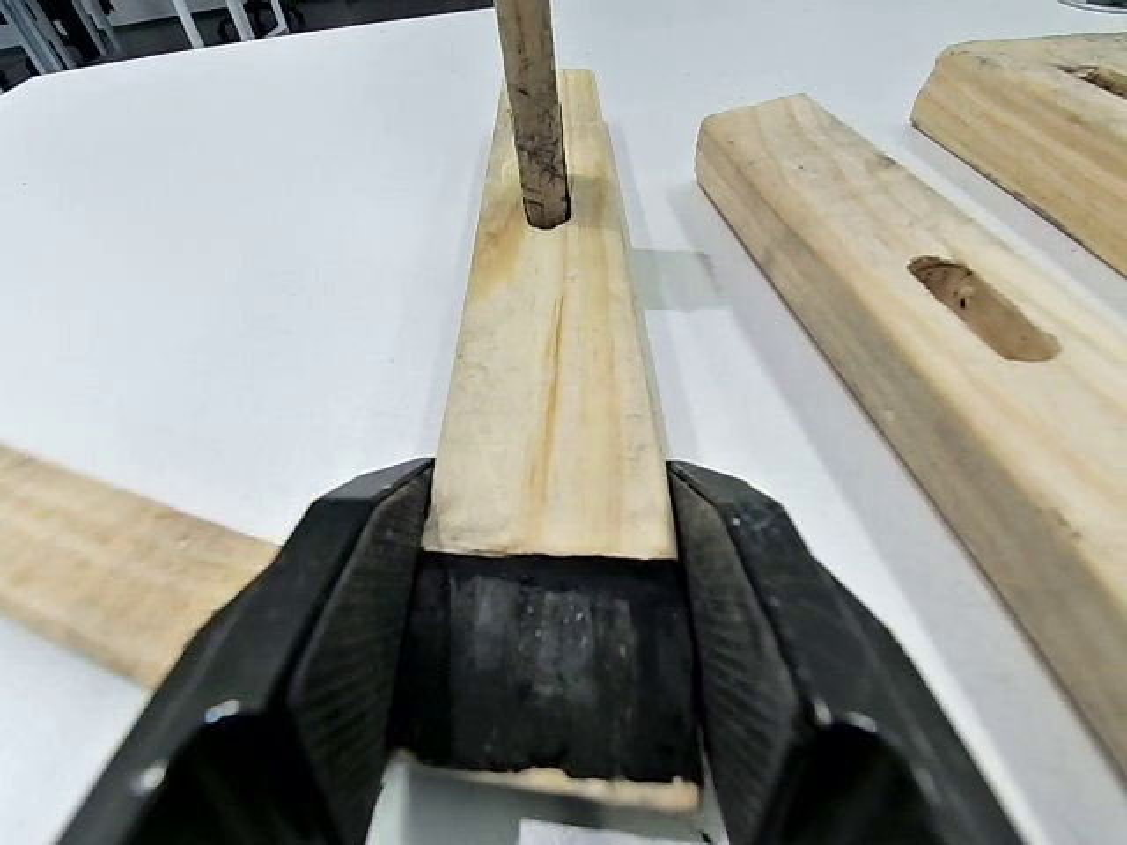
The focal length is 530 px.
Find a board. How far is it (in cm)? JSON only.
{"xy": [992, 379], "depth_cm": 9.7}
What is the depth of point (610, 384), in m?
0.101
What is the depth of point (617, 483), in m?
0.088
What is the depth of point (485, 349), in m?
0.109
